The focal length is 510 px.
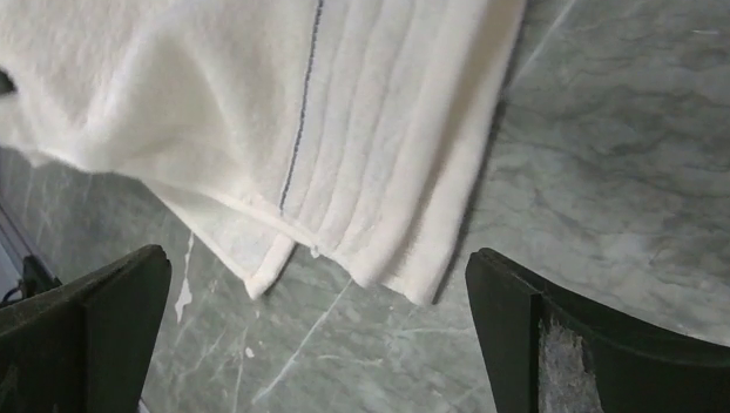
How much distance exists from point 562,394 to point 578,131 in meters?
0.117

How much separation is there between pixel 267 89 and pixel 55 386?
0.616ft

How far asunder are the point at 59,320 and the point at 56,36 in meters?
0.242

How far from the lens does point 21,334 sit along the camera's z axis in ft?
0.261

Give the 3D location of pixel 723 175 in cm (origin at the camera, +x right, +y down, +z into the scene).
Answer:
(10.6, -0.9, 15.5)

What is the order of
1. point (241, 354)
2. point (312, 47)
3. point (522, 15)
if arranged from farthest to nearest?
point (241, 354), point (312, 47), point (522, 15)

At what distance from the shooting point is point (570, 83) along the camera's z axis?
181 millimetres

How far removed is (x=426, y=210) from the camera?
8.81 inches

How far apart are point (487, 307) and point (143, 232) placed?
345mm

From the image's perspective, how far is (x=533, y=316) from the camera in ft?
0.328

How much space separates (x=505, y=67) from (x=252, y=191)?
147 millimetres

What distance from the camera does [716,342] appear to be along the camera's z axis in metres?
0.160

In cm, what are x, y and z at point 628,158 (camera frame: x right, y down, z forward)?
(8.6, -1.6, 17.1)

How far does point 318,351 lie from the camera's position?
0.277m

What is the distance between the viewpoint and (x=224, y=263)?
0.304 metres

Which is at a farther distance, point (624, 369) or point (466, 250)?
point (466, 250)

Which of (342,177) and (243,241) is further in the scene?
(243,241)

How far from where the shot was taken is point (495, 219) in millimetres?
204

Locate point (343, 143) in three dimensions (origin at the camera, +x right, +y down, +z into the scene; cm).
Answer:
(-1.1, -2.9, 23.8)

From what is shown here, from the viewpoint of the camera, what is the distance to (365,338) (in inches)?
10.02

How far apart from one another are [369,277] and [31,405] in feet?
0.556

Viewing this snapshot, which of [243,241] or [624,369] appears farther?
[243,241]

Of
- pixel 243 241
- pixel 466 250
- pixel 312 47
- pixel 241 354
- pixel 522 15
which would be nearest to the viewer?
pixel 522 15
